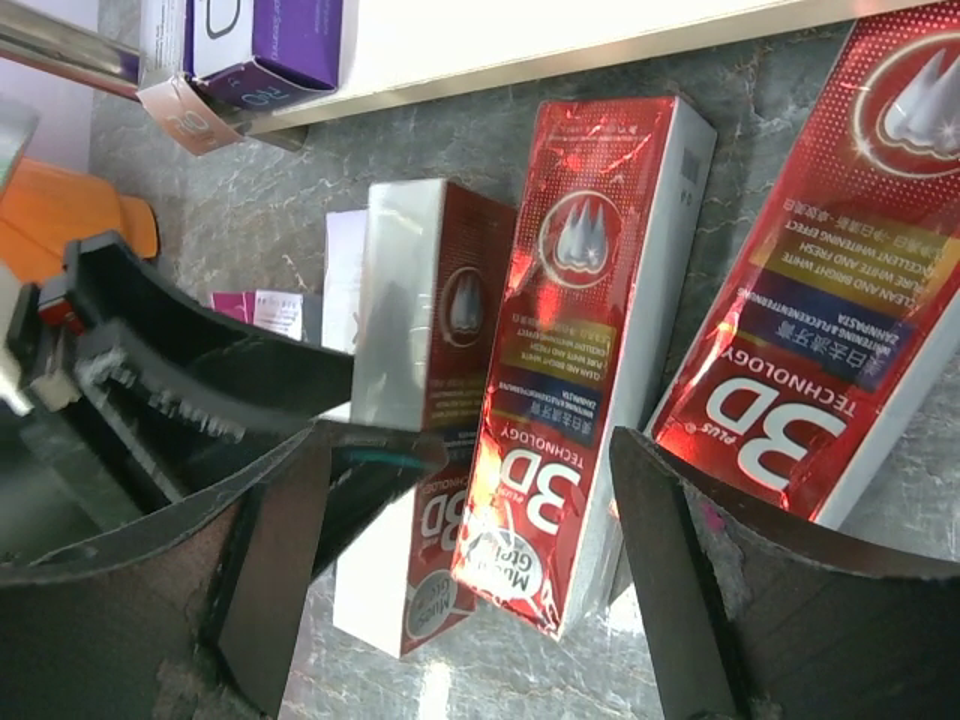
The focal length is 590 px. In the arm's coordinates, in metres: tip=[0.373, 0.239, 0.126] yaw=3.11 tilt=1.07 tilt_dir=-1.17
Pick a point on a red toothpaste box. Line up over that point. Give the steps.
Red toothpaste box: at (618, 165)
Going straight down, the gripper lands at: (594, 428)
Error right in the image ≈ 0.013 m
Error up in the image ≈ 0.089 m
Image right, in the arm's axes = (cos(yaw), sin(yaw)) = (cos(3.11), sin(3.11)) = (-1.000, 0.032)
Image up, in the arm's axes = (-sin(yaw), cos(yaw)) = (-0.032, -1.000)
Move = error right × image right + error up × image up = 0.013 × (-1.000, 0.032) + 0.089 × (-0.032, -1.000) = (-0.016, -0.089) m
Target = tip + move = (0.373, 0.239) + (-0.016, -0.089) = (0.357, 0.150) m
Length of the move = √((-0.016)² + (-0.089)²) = 0.090 m
Already lined up (within 0.02 m)? 0.090 ≥ 0.02, so no
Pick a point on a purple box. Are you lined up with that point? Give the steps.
Purple box: at (264, 53)
Going straight down, the gripper lands at: (594, 428)
Error right in the image ≈ -0.104 m
Error up in the image ≈ 0.144 m
Image right, in the arm's axes = (cos(yaw), sin(yaw)) = (cos(3.11), sin(3.11)) = (-1.000, 0.032)
Image up, in the arm's axes = (-sin(yaw), cos(yaw)) = (-0.032, -1.000)
Move = error right × image right + error up × image up = -0.104 × (-1.000, 0.032) + 0.144 × (-0.032, -1.000) = (0.099, -0.147) m
Target = tip + move = (0.373, 0.239) + (0.099, -0.147) = (0.472, 0.092) m
Length of the move = √(0.099² + (-0.147)²) = 0.177 m
Lined up (within 0.02 m)? 0.177 ≥ 0.02, so no
